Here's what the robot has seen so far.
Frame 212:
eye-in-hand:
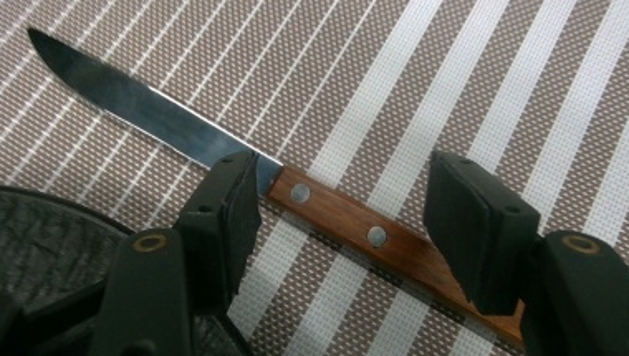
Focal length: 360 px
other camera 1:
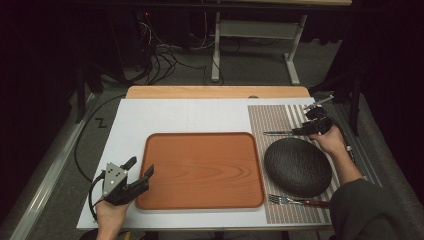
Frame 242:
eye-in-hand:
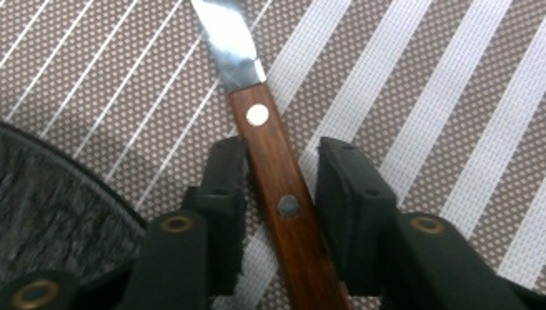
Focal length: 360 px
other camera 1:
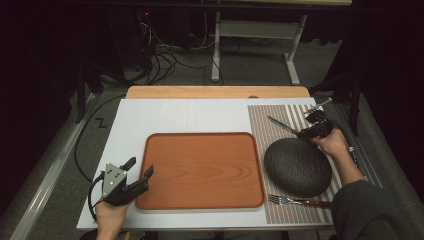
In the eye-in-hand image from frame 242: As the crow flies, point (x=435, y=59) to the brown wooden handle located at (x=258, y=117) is 63 mm.
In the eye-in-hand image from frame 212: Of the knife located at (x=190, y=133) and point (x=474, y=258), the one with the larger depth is the knife located at (x=190, y=133).
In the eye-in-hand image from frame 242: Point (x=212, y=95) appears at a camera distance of 111 mm.
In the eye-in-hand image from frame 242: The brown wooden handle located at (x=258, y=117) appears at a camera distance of 93 mm.
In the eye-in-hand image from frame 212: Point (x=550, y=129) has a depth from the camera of 126 mm.
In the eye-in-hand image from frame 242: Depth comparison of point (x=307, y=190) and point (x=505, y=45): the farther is point (x=505, y=45).
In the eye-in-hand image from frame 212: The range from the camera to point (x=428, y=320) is 116 mm.
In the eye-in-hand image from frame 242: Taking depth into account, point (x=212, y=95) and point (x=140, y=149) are 27 mm apart.
